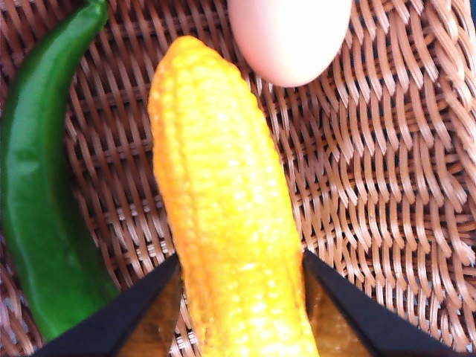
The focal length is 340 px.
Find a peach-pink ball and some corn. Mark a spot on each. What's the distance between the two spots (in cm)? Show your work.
Peach-pink ball: at (290, 33), depth ≈ 11.5 cm
Corn: at (224, 209), depth ≈ 10.2 cm
Difference in the image plane ≈ 6.3 cm
Depth difference = 11.5 - 10.2 = 1.3 cm
Total distance = sqrt(difference in the image plane^2 + depth difference^2) = sqrt(6.3^2 + 1.3^2) = 6.4 cm
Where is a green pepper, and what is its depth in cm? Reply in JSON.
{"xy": [37, 201], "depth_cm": 11.2}
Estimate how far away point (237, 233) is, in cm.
10.2
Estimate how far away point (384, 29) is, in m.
0.122
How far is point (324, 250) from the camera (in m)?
0.163
